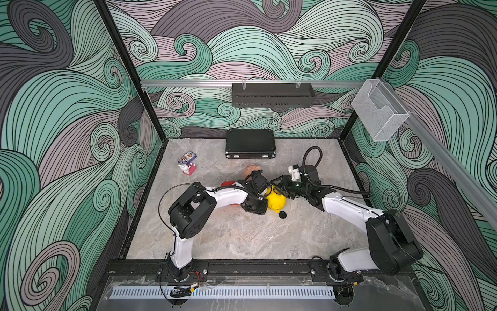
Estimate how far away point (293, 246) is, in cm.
81.7
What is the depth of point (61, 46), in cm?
58.2
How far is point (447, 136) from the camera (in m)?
0.633
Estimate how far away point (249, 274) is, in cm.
75.9
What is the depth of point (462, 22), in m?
0.587
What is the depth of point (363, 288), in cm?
71.5
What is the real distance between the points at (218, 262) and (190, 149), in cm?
66.1
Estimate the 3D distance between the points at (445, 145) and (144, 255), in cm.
120.4
